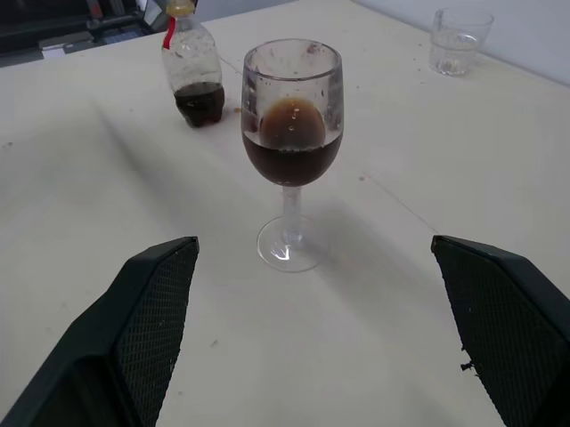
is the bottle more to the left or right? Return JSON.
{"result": "left"}
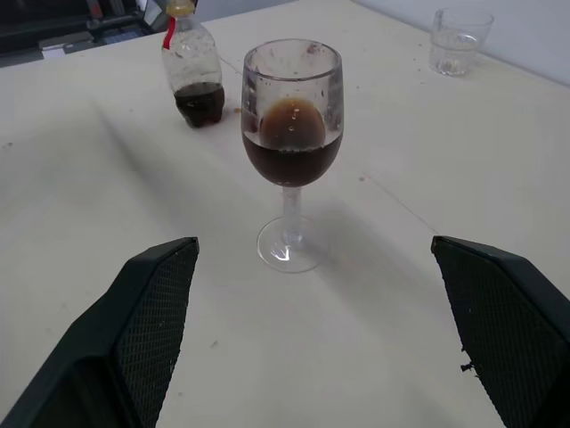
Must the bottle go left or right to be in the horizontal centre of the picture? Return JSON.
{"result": "right"}
